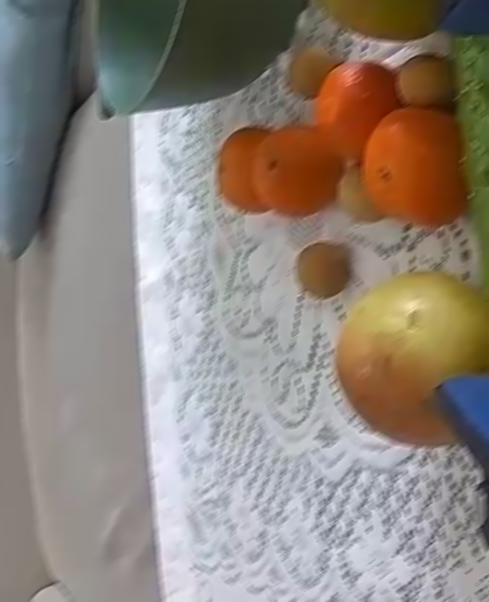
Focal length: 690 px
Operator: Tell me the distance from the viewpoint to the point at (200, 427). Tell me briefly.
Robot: Around 505 mm.
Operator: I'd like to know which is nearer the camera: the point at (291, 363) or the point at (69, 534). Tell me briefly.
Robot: Should be the point at (291, 363).
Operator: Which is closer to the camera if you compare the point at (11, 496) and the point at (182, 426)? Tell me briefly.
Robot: It looks like the point at (182, 426) is nearer.
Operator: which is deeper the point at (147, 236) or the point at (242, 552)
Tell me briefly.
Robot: Looks like the point at (147, 236).
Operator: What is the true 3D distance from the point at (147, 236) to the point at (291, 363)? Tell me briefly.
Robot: 254 mm
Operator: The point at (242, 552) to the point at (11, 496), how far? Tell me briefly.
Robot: approx 908 mm
